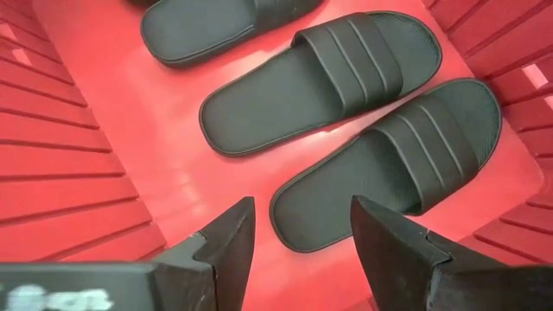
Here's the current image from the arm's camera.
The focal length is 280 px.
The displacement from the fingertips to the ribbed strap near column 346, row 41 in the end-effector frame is 2.1 inches right, 2.5 inches up and 7.3 inches forward.
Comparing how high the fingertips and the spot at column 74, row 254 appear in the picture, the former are higher.
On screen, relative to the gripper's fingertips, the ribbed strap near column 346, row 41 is higher.
